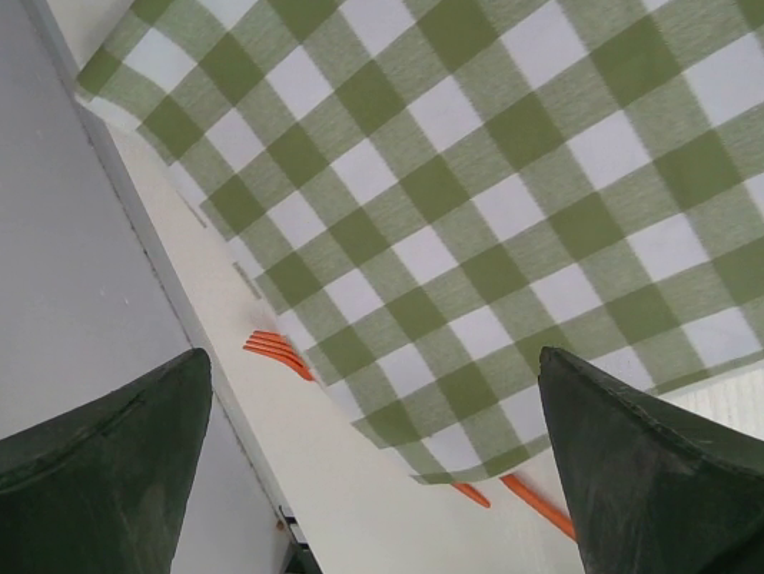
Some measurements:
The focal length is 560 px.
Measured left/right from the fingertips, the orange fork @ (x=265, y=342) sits 0.067 meters to the left.
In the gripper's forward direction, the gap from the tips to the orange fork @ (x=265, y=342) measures 0.109 meters.
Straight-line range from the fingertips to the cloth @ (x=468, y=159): 0.135 meters.
